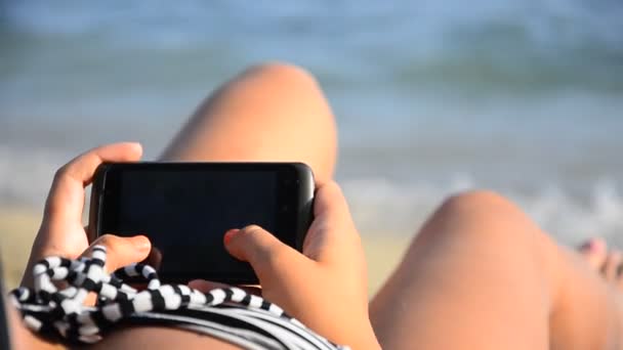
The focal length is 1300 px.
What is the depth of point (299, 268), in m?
0.63
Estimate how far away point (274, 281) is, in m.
0.63
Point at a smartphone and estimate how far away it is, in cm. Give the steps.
Pixel: (201, 211)
Edges: (90, 213), (312, 211)
Size in the image = √((312 − 90)² + (213 − 211)²) = 222 px
Real size ≈ 12.0 cm
Distance from the camera = focal length × real size / size in the image = 1300 × 12.0 / 222 = 70.3 cm
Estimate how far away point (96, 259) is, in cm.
60.3
